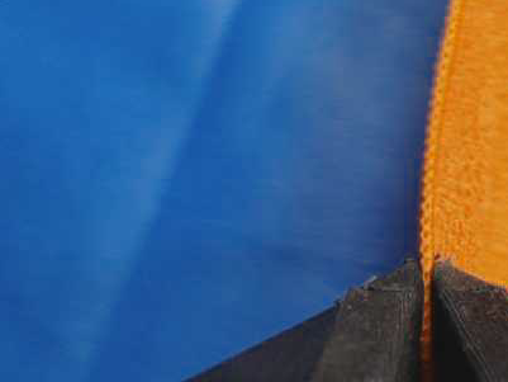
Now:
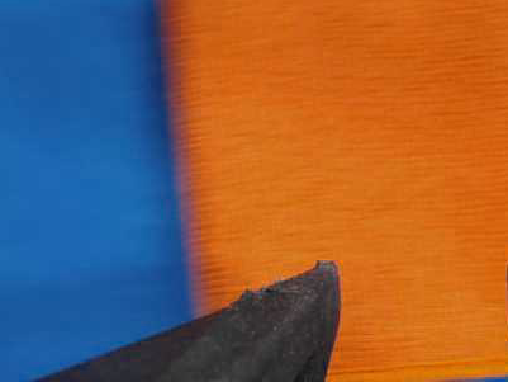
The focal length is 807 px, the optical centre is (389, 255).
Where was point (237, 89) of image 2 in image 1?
out of view
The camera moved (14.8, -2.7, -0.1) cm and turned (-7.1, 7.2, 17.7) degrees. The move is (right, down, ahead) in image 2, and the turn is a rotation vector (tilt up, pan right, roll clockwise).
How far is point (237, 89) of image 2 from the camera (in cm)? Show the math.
In image 1: out of view, so can't triangulate
Estimated depth ~ 21.7 cm
